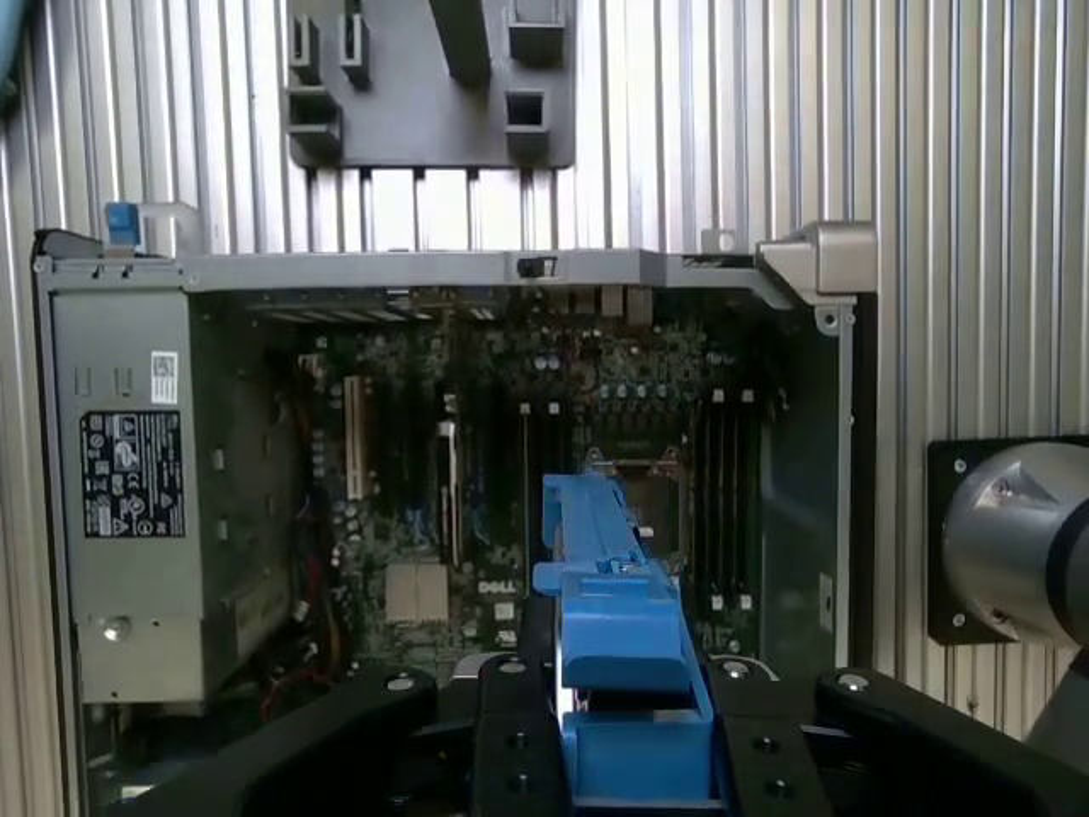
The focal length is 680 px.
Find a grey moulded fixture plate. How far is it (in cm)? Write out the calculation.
Position in the image: (402, 84)
Opposite edges: (288, 84), (574, 84)
Apparent span = 574 - 288 = 286 px
True span ≈ 20.6 cm
Distance from the camera = focal length × true span / apparent span = 680 × 20.6 / 286 = 49.0 cm
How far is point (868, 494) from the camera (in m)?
0.350
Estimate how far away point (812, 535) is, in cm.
40.5
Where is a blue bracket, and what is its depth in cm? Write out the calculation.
Position in the image: (625, 639)
Opposite edges: (561, 650), (687, 628)
Apparent span = √((687 - 561)² + (650 - 628)²) = 128 px
True span ≈ 2.3 cm
Distance from the camera = focal length × true span / apparent span = 680 × 2.3 / 128 = 12.2 cm
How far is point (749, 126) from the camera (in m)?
0.498
